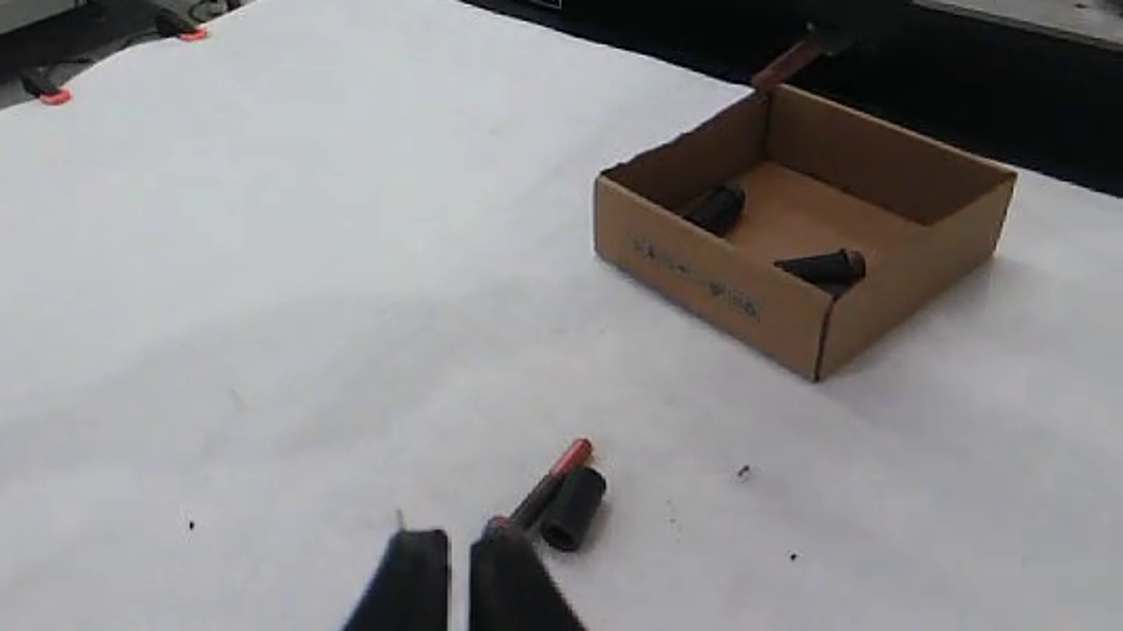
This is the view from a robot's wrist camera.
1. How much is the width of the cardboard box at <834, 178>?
approx. 173mm
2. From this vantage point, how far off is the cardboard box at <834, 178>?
approx. 612mm
